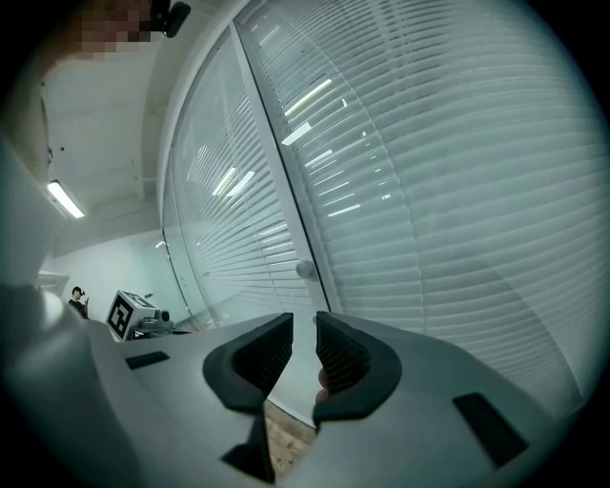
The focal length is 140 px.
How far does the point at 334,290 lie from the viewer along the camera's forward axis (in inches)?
10.51

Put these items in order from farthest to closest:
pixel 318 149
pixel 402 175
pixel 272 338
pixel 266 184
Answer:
pixel 266 184, pixel 318 149, pixel 402 175, pixel 272 338

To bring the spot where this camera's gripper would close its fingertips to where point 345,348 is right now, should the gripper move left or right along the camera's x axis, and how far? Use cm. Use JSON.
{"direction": "right", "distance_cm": 3.0}

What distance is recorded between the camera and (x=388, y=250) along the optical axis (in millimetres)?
200

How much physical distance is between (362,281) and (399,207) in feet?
0.44

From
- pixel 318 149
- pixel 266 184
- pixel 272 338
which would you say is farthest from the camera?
pixel 266 184

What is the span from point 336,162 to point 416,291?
0.791 feet

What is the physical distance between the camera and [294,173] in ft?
0.88

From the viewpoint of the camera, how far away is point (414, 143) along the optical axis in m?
0.14

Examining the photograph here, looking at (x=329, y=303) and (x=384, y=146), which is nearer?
(x=384, y=146)

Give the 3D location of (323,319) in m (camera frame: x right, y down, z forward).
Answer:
(0.014, 0.055, 0.092)

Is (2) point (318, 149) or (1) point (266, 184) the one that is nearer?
(2) point (318, 149)

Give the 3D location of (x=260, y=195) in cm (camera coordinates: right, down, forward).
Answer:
(-10.6, -11.2, 33.6)

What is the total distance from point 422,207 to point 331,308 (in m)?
0.24

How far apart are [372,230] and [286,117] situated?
0.28m

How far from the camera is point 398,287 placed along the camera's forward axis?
0.652 ft

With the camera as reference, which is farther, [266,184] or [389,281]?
[266,184]

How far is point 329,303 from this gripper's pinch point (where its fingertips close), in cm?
19.6

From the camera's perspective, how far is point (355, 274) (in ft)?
0.79

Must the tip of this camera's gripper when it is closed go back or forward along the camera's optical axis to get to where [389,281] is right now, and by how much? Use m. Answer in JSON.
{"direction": "forward", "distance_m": 0.100}

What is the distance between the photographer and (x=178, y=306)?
2677 millimetres

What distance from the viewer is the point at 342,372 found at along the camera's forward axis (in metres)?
0.07

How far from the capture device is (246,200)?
372 millimetres

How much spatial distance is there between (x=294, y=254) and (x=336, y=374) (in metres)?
0.26

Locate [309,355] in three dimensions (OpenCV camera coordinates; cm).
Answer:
(1.6, 34.5, 36.5)

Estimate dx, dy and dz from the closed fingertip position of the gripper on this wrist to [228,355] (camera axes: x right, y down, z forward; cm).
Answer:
(-2.5, -0.4, -5.9)

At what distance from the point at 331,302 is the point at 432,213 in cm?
23.4
